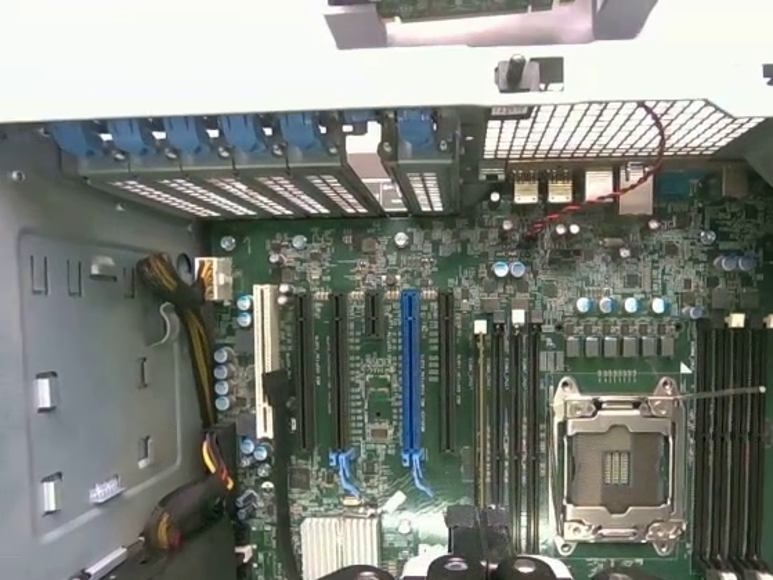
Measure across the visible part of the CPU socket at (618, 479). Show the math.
Real size ≈ 8.4 cm
Endpoints: (618, 395), (618, 541)
Size in pixels = 541 - 395 = 146 px
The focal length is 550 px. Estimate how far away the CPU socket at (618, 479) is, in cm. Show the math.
Distance = focal length · real size / size in pixels = 550 · 8.4 / 146 = 31.6 cm
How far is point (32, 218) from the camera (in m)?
0.193
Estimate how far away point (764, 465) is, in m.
0.305
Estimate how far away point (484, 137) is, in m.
0.236
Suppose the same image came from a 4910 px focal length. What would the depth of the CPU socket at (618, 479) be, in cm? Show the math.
Distance = focal length · real size / size in pixels = 4910 · 8.4 / 146 = 282.5 cm
